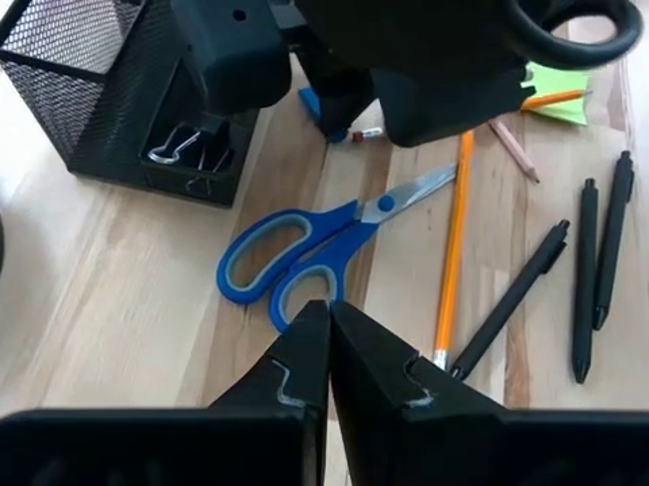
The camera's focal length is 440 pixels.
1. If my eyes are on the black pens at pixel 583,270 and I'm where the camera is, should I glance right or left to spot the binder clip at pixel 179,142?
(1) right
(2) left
(2)
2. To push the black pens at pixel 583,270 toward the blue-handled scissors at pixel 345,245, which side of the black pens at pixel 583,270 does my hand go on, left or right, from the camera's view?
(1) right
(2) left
(1)
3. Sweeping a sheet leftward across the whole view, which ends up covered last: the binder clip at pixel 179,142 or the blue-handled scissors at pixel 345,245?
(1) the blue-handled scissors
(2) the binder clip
(2)
